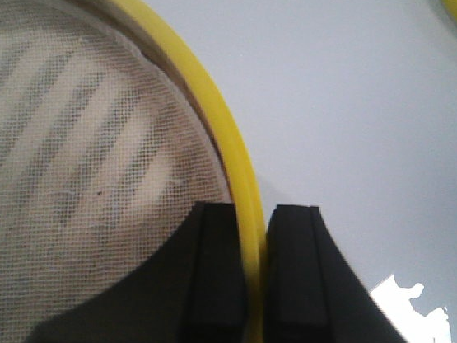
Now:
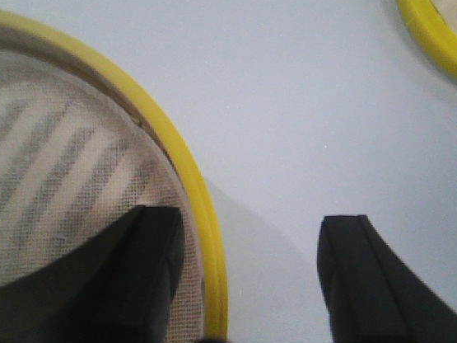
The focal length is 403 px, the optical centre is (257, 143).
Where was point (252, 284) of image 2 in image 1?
hidden
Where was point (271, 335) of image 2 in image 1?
hidden
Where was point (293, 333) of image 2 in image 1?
hidden
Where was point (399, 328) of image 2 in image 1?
on the gripper
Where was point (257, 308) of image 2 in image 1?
hidden
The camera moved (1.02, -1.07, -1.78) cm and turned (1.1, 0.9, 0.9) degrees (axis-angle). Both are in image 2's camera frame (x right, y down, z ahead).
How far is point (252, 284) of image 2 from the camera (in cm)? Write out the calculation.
Same point in image 1: hidden, so can't triangulate
Depth ~ 25.4 cm
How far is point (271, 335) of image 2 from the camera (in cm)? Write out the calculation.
Same point in image 1: hidden, so can't triangulate
Depth ~ 24.6 cm
